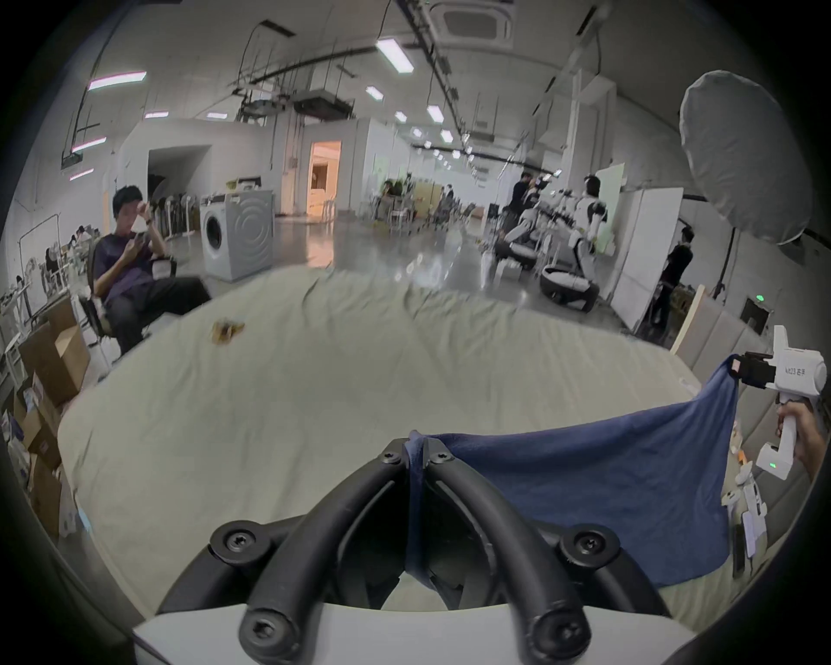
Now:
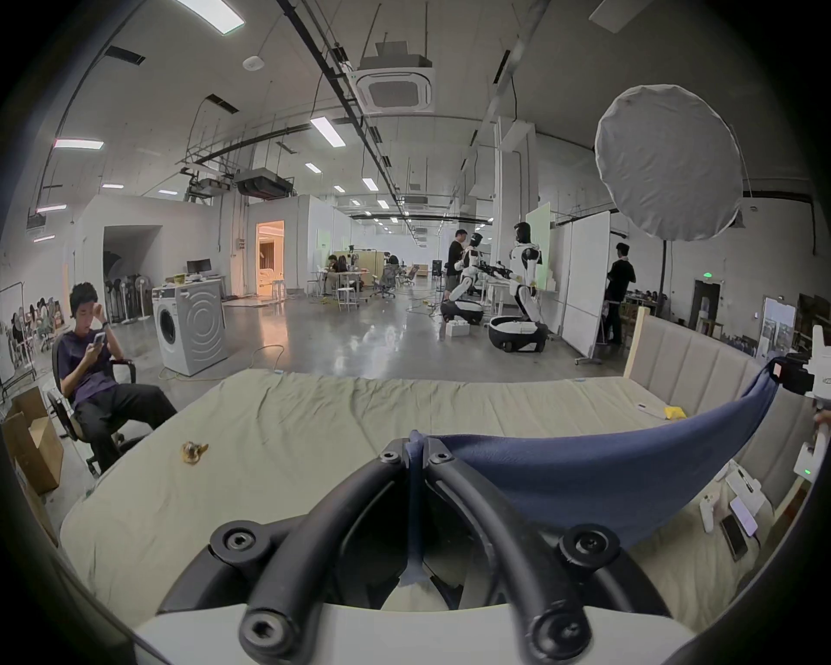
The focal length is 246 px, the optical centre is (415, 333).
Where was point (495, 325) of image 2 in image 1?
[547, 273]
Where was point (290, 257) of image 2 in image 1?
[344, 179]
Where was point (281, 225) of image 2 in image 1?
[337, 146]
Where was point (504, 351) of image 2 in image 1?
[553, 301]
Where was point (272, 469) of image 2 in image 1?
[311, 351]
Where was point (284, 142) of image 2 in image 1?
[345, 65]
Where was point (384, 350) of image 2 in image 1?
[432, 277]
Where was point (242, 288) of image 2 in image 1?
[292, 206]
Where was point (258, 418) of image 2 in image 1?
[303, 304]
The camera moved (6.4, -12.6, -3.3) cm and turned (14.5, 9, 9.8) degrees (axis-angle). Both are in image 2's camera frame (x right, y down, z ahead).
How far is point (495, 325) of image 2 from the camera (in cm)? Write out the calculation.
Match in image 1: (547, 273)
Lens distortion: too large to triangulate
Estimated depth ≈ 299.9 cm
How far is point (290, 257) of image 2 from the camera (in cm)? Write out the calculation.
Match in image 1: (344, 179)
Lens distortion: too large to triangulate
Estimated depth ≈ 613.7 cm
